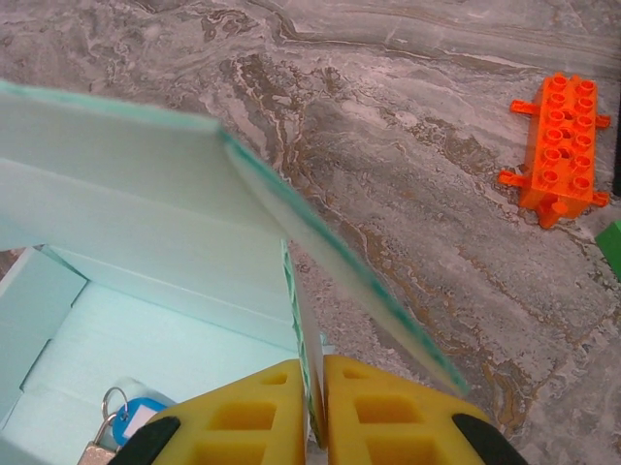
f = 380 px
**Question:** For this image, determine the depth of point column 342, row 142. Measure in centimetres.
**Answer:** 26.2 cm

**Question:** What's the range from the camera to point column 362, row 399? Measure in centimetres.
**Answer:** 7.0 cm

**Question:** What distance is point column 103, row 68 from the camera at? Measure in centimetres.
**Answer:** 32.3 cm

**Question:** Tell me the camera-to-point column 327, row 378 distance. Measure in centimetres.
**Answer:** 8.1 cm

